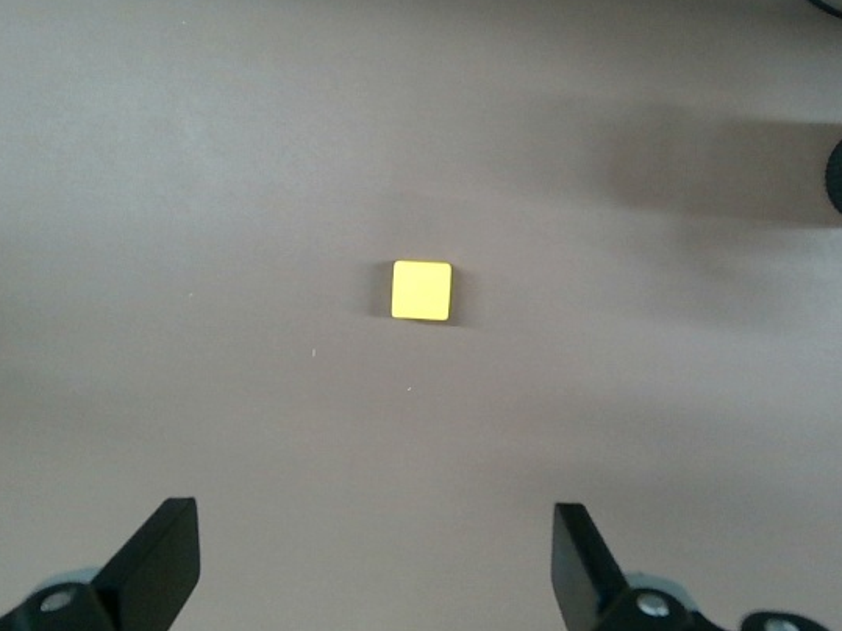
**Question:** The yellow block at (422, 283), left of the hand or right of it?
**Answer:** The yellow block at (422, 283)? right.

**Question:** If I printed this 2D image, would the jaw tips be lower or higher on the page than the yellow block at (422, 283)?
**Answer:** In the 2D image, the jaw tips appear lower than the yellow block at (422, 283).

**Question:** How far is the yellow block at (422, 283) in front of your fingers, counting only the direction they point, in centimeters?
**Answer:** Still 37.0 centimeters.

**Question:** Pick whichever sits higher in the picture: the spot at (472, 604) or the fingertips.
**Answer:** The fingertips are higher in the picture.

